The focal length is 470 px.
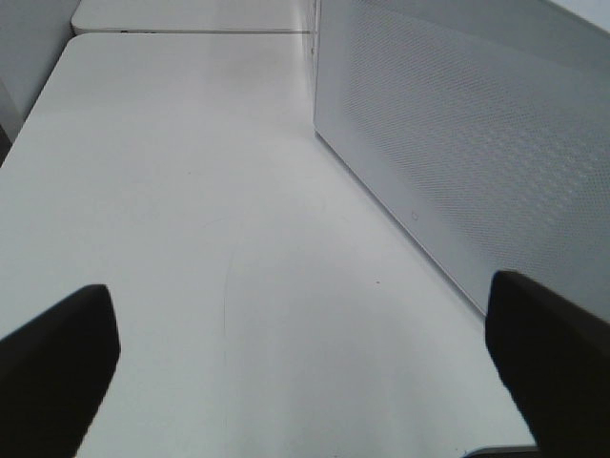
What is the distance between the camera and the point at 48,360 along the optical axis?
0.092 metres

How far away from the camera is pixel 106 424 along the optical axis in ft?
1.100

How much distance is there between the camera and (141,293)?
405mm

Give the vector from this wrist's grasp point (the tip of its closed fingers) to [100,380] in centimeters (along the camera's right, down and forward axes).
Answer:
(-4.8, 0.9, -0.8)

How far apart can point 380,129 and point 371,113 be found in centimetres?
1.8

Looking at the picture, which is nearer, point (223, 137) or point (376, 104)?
point (376, 104)

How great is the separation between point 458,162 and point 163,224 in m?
0.277

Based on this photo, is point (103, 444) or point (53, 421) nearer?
point (53, 421)

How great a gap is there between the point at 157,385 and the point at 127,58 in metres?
0.465

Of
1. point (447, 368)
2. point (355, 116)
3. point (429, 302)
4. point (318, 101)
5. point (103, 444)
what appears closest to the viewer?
point (103, 444)

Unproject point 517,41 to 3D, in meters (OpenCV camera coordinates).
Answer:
(0.122, -0.095, 0.270)

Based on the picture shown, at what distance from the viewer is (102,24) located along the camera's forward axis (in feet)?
2.299

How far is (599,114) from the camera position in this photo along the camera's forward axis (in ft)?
0.795

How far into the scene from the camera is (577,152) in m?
0.261

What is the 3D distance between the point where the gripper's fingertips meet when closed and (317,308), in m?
0.283

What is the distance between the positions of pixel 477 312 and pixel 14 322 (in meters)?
0.381

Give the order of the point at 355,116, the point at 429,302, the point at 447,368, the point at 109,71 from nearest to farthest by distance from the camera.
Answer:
the point at 447,368 → the point at 429,302 → the point at 355,116 → the point at 109,71

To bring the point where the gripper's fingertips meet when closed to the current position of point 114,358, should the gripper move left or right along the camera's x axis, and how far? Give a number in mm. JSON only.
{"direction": "left", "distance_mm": 48}

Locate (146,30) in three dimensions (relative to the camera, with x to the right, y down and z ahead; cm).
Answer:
(-23.0, -26.1, 69.5)

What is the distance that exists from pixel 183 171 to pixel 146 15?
1.151 ft

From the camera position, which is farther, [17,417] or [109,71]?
[109,71]

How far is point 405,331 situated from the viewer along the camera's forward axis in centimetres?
38.5

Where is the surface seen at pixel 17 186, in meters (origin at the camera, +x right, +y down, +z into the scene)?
(-0.293, -0.022, 0.488)

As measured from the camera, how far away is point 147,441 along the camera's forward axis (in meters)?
0.328

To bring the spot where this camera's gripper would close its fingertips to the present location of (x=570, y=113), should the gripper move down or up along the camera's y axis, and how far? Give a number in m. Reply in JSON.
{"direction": "up", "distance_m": 0.083}

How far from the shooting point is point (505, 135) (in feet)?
0.988

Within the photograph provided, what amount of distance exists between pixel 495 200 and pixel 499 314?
0.233 m
